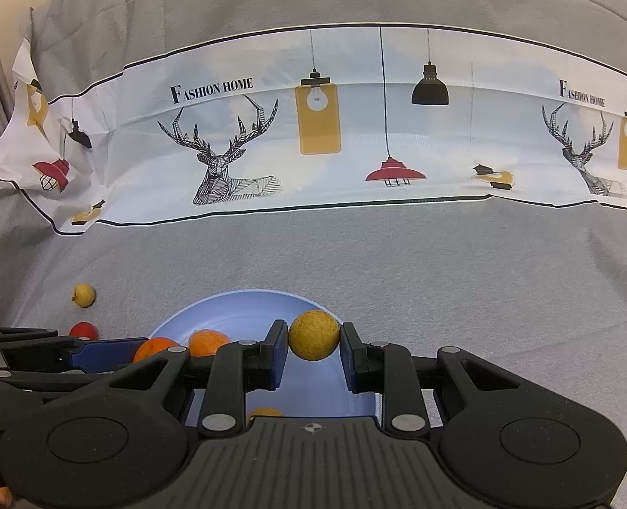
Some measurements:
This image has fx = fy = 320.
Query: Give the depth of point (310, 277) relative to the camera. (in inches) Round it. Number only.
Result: 12
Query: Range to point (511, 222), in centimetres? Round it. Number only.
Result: 33
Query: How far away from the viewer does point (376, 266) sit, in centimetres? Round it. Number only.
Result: 31
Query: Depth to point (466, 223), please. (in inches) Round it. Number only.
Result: 13
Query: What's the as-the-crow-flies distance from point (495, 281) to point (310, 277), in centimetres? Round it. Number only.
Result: 18
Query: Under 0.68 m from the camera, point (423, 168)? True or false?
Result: true
